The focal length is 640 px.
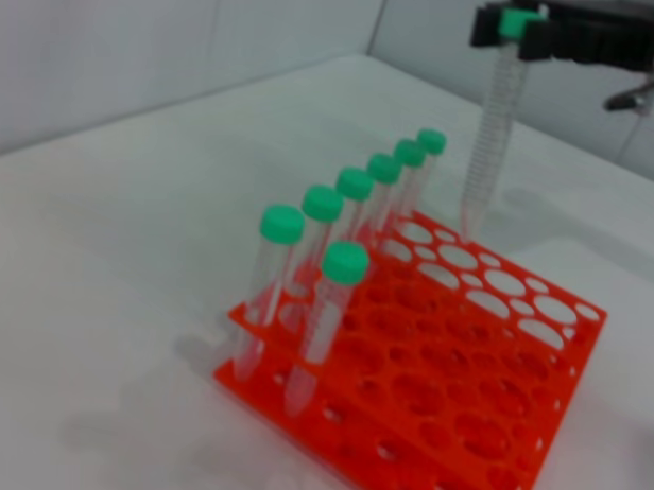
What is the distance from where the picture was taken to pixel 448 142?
77.2 cm

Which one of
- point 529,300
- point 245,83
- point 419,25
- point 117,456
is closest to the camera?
point 117,456

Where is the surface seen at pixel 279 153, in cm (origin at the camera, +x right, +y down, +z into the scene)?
(-4.5, -8.8, 61.6)

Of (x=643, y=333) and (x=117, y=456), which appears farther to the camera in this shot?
(x=643, y=333)

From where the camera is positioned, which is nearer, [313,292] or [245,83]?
[313,292]

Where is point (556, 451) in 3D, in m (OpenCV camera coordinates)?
(0.136, 0.123, 0.390)

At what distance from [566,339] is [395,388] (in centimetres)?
15.6

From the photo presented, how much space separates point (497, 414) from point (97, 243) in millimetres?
267

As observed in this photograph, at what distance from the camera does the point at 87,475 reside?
28.7 centimetres

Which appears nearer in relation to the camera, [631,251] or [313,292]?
[313,292]

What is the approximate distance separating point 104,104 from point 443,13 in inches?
21.74

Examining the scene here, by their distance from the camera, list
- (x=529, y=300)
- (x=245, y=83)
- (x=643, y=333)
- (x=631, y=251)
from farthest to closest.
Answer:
1. (x=245, y=83)
2. (x=631, y=251)
3. (x=643, y=333)
4. (x=529, y=300)

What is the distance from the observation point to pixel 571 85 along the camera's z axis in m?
0.88

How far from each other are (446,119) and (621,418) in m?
0.49

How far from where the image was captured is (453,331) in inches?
15.58

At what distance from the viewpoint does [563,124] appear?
90.7cm

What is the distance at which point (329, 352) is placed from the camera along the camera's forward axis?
1.053 feet

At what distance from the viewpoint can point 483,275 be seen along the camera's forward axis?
1.442ft

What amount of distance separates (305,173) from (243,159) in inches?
2.29

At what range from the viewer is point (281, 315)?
339 millimetres

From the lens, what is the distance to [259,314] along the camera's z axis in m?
0.33

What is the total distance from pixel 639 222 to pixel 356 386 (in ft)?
1.76

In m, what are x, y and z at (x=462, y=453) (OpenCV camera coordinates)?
(0.061, 0.095, 0.296)
